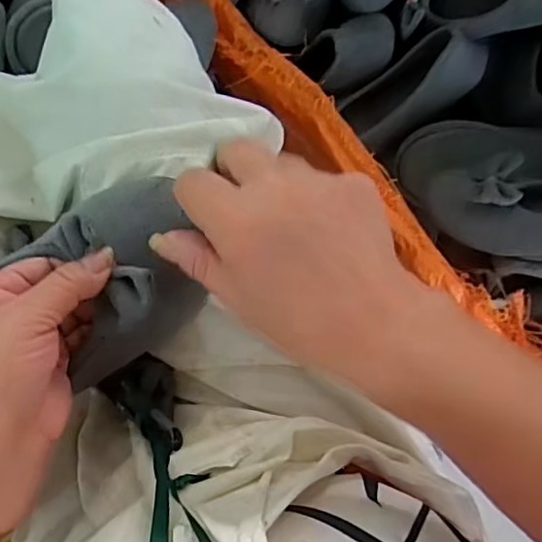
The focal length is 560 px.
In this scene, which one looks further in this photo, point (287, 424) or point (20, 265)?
point (287, 424)

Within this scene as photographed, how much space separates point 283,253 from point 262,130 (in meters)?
0.20

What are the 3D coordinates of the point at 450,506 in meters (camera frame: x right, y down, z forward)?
(0.114, 0.151, 0.356)

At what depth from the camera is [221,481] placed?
0.31 metres

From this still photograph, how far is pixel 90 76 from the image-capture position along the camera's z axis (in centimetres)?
36.6

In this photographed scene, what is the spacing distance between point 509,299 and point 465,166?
148 millimetres

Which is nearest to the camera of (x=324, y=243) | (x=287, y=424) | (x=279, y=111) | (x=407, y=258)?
(x=324, y=243)

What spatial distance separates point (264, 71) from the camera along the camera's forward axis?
59.5 centimetres

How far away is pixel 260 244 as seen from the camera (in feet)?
0.82

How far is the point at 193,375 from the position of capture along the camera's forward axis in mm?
382

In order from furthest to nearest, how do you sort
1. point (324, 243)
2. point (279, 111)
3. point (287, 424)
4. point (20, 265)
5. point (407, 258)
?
point (279, 111) → point (407, 258) → point (287, 424) → point (20, 265) → point (324, 243)

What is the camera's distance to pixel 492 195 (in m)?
0.54

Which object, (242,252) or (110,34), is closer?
(242,252)

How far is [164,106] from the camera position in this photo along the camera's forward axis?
37.6cm

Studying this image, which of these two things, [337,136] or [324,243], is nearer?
[324,243]

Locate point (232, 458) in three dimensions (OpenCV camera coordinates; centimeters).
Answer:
(-2.3, 11.4, 33.2)

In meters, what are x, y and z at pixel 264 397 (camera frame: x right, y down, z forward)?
(-0.005, 0.090, 0.396)

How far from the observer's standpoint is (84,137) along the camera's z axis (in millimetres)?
373

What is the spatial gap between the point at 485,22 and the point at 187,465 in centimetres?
51.8

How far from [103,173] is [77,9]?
0.364 ft

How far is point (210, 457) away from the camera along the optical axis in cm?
33.3

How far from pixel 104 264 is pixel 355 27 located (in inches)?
17.88

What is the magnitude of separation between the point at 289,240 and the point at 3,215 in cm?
23.1
